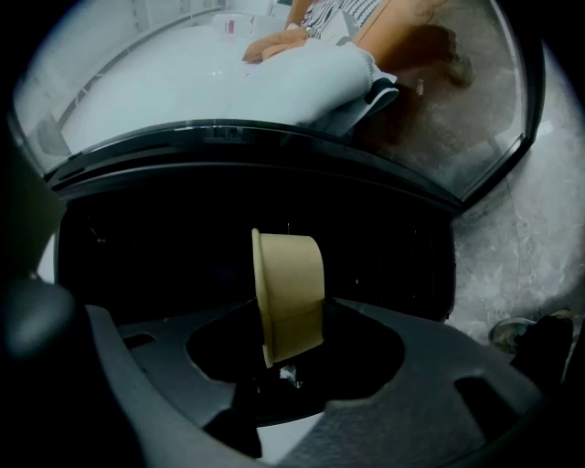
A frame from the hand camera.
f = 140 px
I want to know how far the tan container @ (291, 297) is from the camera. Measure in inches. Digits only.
3.3

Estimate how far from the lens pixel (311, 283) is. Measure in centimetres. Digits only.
9.2

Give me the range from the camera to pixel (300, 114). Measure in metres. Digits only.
0.127

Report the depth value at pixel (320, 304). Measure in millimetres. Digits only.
91

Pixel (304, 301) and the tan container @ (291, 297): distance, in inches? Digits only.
0.4

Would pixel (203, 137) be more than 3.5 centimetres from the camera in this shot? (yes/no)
Yes

